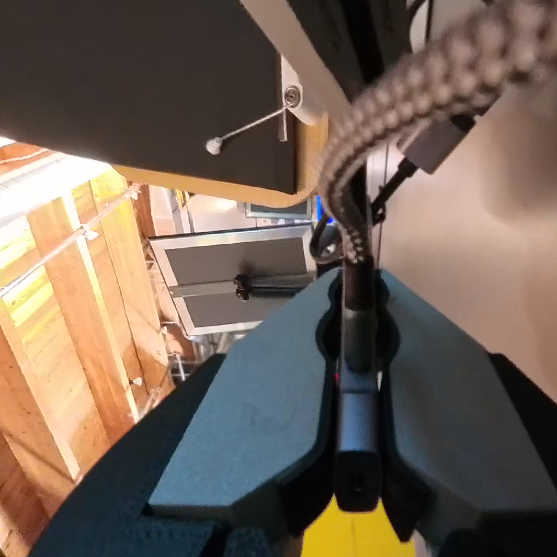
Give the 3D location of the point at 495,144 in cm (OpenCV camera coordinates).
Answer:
(9.9, -6.0, 17.6)

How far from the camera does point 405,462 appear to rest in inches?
2.57

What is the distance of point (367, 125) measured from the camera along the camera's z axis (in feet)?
0.209

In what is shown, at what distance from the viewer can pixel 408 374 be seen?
0.274ft

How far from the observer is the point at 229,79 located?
31.3 centimetres

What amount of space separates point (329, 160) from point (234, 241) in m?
0.778

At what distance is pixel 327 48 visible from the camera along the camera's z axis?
0.081 meters

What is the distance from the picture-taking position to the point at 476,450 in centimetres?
6.5

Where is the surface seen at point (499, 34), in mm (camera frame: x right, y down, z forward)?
(23, -24, 40)

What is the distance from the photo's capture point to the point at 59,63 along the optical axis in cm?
42.8

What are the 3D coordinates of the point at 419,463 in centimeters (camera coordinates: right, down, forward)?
(2.4, 3.1, 6.5)

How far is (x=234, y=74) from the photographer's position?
0.309 meters

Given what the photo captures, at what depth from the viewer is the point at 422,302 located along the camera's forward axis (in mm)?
106
